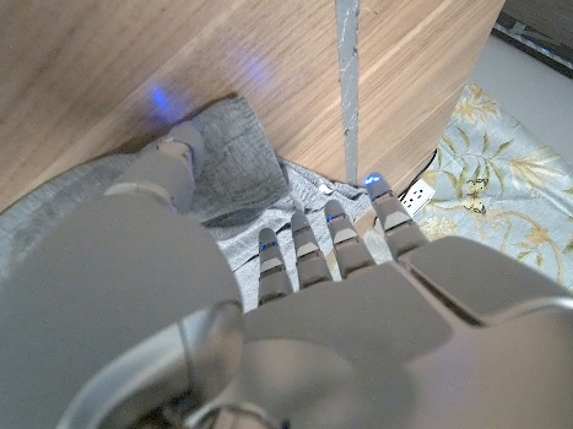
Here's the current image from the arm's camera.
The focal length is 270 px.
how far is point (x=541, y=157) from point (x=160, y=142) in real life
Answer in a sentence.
It comes to 791 mm.

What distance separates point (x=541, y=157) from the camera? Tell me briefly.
About 608 mm from the camera.

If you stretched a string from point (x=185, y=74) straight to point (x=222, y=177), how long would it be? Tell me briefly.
Estimated: 56 mm.

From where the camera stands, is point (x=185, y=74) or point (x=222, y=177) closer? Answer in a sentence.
Point (x=185, y=74) is closer.

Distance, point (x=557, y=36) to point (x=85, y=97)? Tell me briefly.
1919 mm or so.

